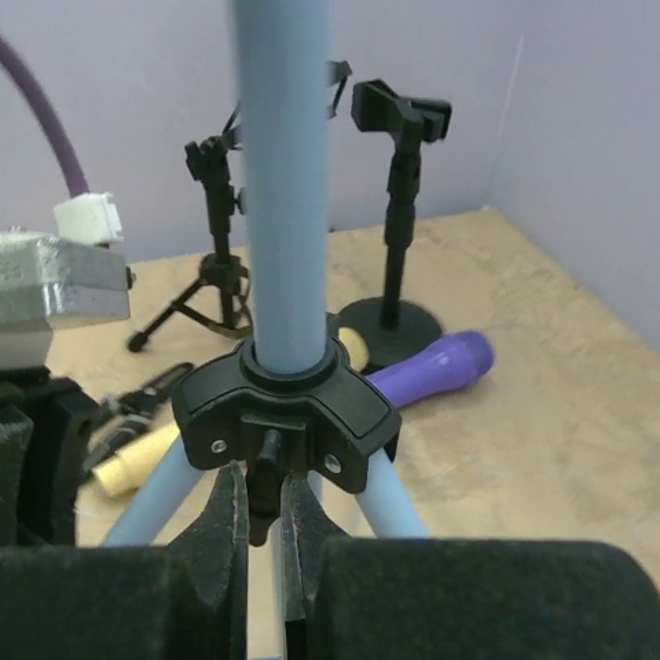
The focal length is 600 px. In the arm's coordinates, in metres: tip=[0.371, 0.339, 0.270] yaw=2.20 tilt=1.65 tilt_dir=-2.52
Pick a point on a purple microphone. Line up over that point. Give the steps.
Purple microphone: at (448, 365)
Going straight down, the gripper lands: below the picture
Error right in the picture: about 0.139 m
Error up in the picture: about 0.278 m
Picture right, in the arm's axes = (cos(yaw), sin(yaw)) = (cos(2.20), sin(2.20)) = (-0.589, 0.808)
Picture up, in the arm's axes = (-sin(yaw), cos(yaw)) = (-0.808, -0.589)
Move = error right * picture right + error up * picture up = 0.139 * (-0.589, 0.808) + 0.278 * (-0.808, -0.589) = (-0.306, -0.051) m
Goal = tip + move = (0.371, 0.339) + (-0.306, -0.051) = (0.065, 0.288) m
Length of the move = sqrt((-0.306)^2 + (-0.051)^2) = 0.310 m
Lined up already (within 0.02 m)? 0.310 >= 0.02, so no
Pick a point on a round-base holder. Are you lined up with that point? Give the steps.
Round-base holder: at (396, 344)
Going straight down, the gripper lands: below the picture
Error right in the picture: about 0.108 m
Error up in the picture: about 0.333 m
Picture right, in the arm's axes = (cos(yaw), sin(yaw)) = (cos(2.20), sin(2.20)) = (-0.589, 0.808)
Picture up, in the arm's axes = (-sin(yaw), cos(yaw)) = (-0.808, -0.589)
Move = error right * picture right + error up * picture up = 0.108 * (-0.589, 0.808) + 0.333 * (-0.808, -0.589) = (-0.333, -0.109) m
Goal = tip + move = (0.371, 0.339) + (-0.333, -0.109) = (0.038, 0.230) m
Length of the move = sqrt((-0.333)^2 + (-0.109)^2) = 0.350 m
Lined up (within 0.02 m)? 0.350 >= 0.02, so no
